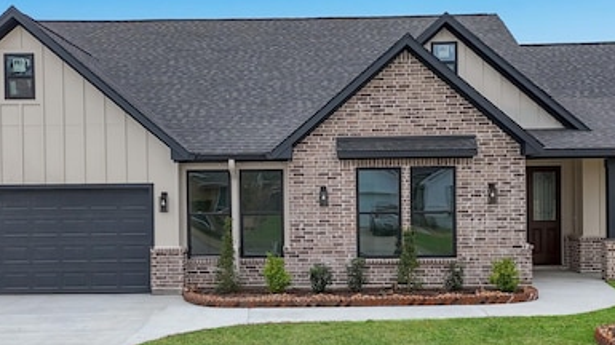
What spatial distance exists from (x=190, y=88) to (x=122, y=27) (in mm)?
4513

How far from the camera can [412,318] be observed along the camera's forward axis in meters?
9.24

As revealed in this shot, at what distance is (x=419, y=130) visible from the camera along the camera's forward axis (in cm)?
1192

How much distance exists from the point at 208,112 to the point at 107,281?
427cm

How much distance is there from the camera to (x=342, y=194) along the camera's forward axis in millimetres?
11833

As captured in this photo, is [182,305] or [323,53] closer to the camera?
[182,305]

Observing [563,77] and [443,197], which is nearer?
[443,197]

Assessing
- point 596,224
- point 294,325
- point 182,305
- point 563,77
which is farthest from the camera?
point 563,77

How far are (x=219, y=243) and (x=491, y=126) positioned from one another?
5944mm

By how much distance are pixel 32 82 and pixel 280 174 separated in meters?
5.14

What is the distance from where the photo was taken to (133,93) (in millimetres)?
14165

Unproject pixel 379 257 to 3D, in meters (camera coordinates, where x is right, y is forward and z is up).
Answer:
(1.42, 11.79, -1.70)

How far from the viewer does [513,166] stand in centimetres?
1168

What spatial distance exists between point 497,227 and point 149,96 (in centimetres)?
836

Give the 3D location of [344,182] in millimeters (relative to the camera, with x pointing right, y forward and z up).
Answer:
(724, 11829, -211)

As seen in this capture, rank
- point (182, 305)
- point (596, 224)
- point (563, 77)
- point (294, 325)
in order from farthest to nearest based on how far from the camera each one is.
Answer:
point (563, 77)
point (596, 224)
point (182, 305)
point (294, 325)

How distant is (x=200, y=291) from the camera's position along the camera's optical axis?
1175cm

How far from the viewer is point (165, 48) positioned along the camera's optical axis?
16.5 m

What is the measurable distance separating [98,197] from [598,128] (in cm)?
1091

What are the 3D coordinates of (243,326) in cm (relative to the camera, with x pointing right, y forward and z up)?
(-95, 884, -229)

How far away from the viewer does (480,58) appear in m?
13.6

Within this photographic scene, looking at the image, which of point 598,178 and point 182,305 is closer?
point 182,305

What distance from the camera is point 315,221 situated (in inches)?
467
